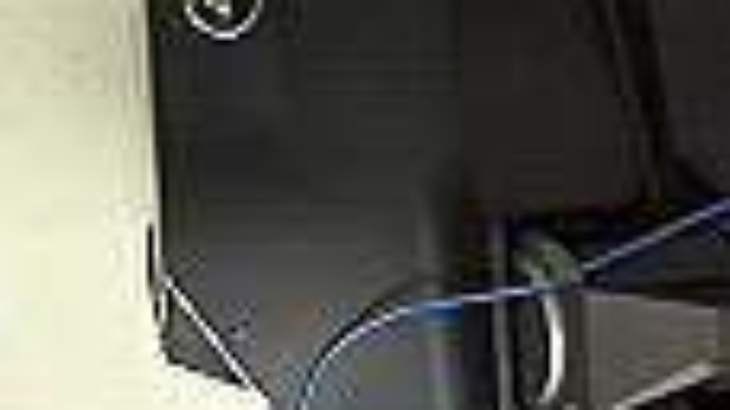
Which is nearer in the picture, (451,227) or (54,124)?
(451,227)

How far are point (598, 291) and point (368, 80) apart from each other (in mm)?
219

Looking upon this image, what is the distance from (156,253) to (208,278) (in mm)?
41

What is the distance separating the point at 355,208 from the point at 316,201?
0.028m

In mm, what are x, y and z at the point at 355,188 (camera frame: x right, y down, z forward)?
(-7, -12, 420)

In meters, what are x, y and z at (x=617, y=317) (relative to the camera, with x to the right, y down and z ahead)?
(0.139, 0.061, 0.315)

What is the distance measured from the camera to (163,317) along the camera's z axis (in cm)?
40.9

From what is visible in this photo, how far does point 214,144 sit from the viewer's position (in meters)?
0.410

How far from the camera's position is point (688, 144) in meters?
0.484

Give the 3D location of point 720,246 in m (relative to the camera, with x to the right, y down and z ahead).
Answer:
(0.235, 0.028, 0.378)

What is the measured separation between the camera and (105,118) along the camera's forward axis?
672mm

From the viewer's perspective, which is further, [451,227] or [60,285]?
[60,285]

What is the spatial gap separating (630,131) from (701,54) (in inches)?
3.53

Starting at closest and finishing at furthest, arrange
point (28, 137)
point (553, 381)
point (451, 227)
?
point (553, 381) < point (451, 227) < point (28, 137)

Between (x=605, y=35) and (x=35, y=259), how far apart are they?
64.2cm

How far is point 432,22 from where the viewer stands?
0.445m

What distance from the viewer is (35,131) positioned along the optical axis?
65.9 centimetres

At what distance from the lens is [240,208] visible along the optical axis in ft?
1.341

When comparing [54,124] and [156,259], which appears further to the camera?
[54,124]

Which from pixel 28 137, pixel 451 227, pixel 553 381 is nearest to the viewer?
pixel 553 381

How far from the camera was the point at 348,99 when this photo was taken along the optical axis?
0.428 meters

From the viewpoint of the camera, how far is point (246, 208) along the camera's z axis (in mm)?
410

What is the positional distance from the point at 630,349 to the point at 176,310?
0.943 ft
